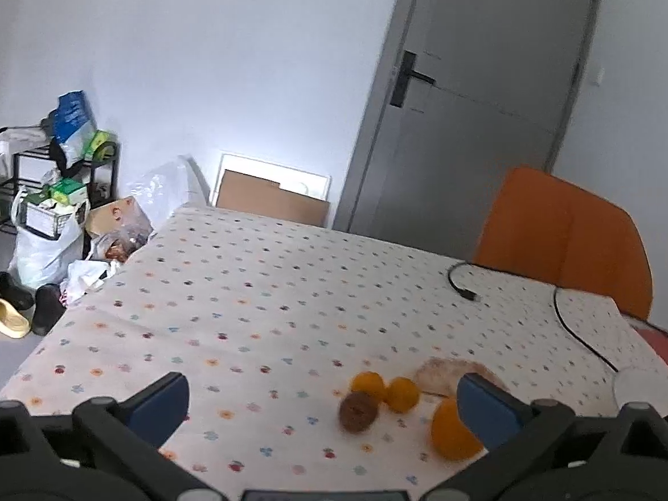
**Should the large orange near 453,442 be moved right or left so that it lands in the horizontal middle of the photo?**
left

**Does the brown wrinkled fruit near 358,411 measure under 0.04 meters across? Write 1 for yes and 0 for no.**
1

